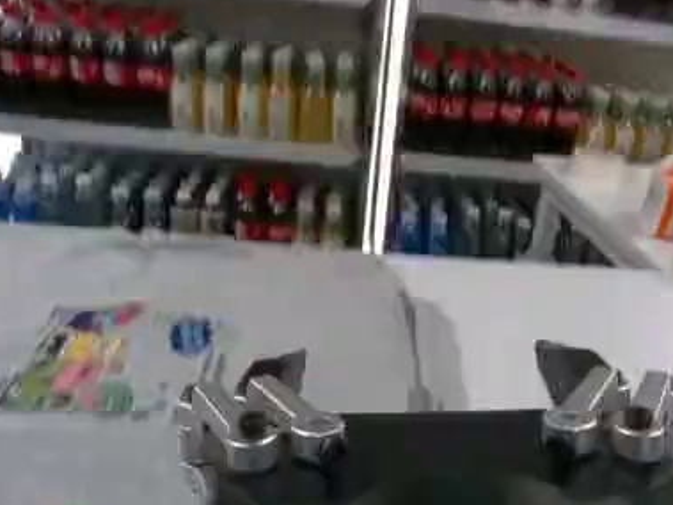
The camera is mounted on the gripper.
sensor-to-point at (233, 198) distance (mm):
1366
sensor-to-point at (338, 192) distance (mm):
1415
the point at (13, 251) camera depth (mm):
535
